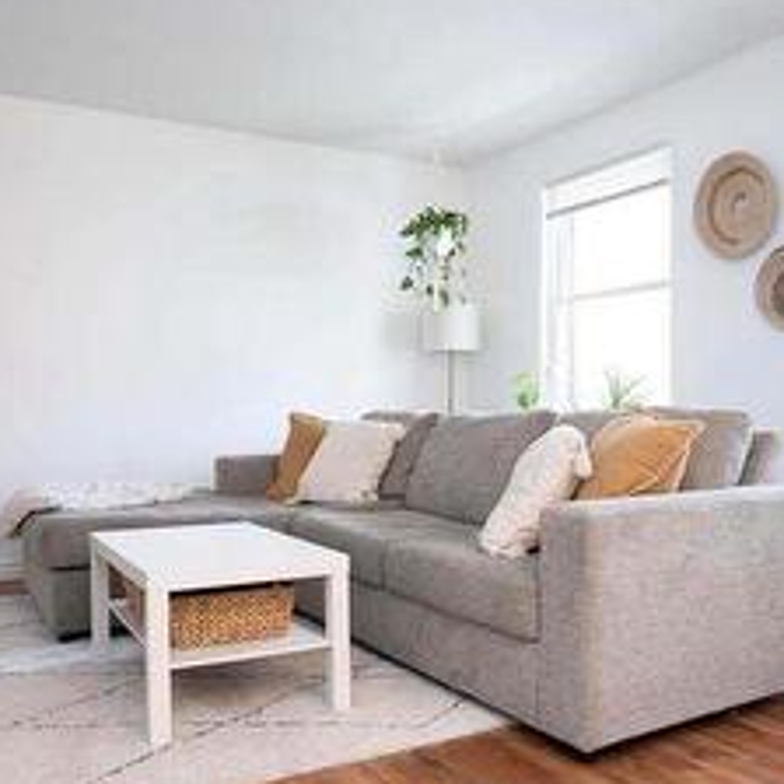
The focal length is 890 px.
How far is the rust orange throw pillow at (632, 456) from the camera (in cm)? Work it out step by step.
Endpoints: (576, 497), (703, 424)
Physical size ≈ 40.3 cm
Apparent size = √((703 − 576)² + (497 − 424)²) = 146 px
Distance = focal length × physical size / apparent size = 890 × 40.3 / 146 = 245.7 cm
